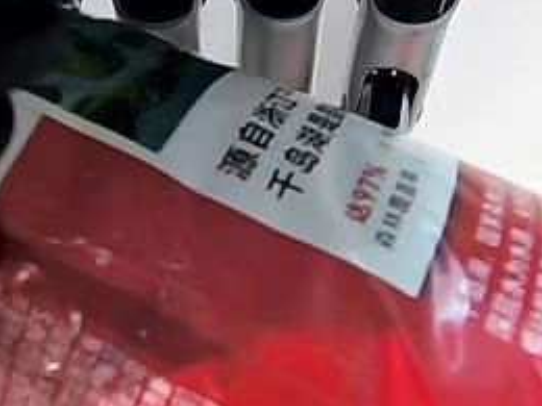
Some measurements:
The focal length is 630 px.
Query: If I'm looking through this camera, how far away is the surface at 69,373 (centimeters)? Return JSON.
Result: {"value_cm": 7.6}
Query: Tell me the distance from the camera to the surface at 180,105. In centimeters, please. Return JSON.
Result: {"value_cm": 9.1}
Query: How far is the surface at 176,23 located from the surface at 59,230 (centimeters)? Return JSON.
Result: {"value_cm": 5.6}
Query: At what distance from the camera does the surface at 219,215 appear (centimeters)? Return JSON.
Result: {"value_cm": 8.3}
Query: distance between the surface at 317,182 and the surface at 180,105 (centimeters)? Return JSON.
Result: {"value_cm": 2.3}
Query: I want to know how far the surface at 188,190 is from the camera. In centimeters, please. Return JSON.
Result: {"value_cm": 8.5}
